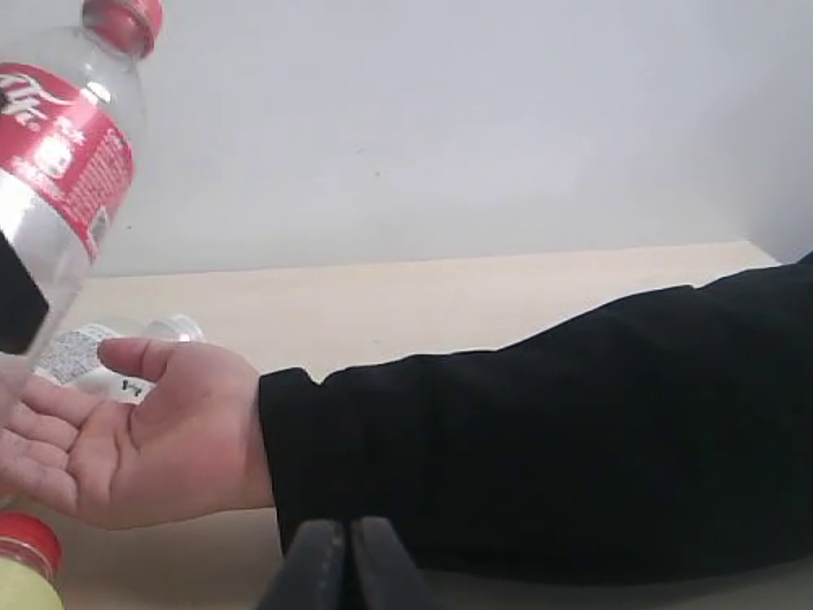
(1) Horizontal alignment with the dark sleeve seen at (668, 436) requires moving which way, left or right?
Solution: Right.
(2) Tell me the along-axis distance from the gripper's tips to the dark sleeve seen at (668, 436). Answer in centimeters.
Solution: 16.4 centimetres.
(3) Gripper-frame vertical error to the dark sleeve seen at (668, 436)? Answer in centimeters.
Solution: 5.6 centimetres down.
